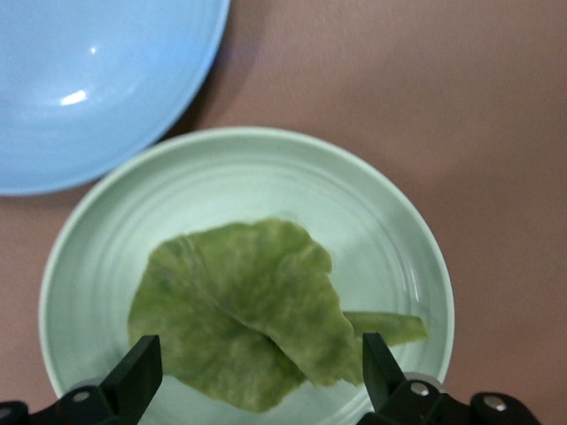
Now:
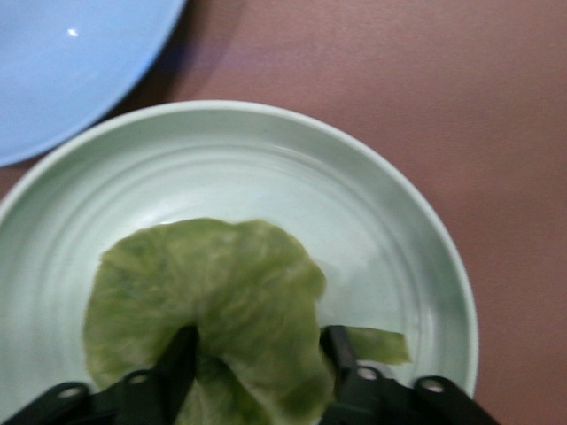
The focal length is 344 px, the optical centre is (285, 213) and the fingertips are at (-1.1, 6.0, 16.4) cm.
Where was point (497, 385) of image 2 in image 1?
[475, 346]
